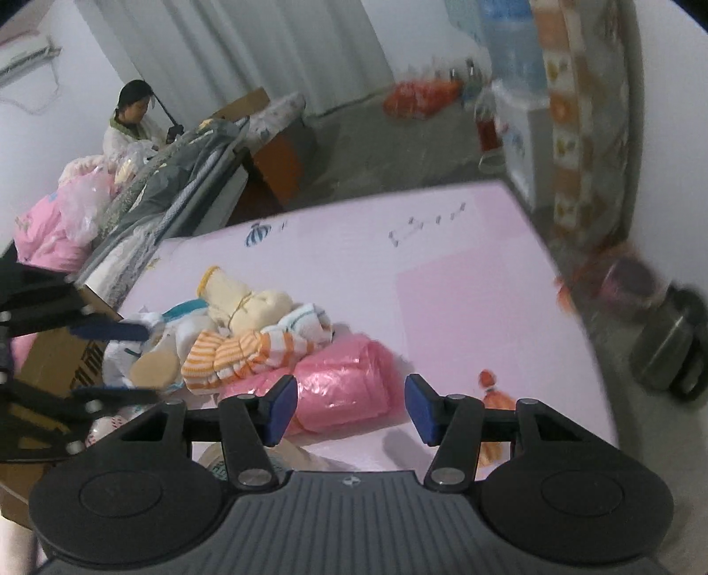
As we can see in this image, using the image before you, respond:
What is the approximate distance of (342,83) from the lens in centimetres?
212.5

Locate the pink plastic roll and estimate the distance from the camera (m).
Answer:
(341,381), 0.185 m

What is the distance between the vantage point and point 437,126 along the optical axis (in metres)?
1.446

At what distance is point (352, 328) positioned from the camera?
259mm

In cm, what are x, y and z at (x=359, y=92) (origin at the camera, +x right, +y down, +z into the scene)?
(4.6, -161.3, 217.4)

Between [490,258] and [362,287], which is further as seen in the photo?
[362,287]

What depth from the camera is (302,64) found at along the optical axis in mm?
2007

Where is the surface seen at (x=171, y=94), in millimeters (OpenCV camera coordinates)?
(-1610, -1843, 2172)

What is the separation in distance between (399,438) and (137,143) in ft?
3.522

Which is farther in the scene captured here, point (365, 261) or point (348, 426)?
point (365, 261)

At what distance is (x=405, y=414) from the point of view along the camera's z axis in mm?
196

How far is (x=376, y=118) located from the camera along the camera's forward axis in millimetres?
1806

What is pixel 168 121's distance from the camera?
7.609 ft

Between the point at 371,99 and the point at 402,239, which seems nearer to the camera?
the point at 402,239

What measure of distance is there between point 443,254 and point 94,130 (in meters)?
3.473

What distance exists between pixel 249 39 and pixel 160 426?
2817mm

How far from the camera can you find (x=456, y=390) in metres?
0.194

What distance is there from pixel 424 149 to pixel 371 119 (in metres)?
0.702
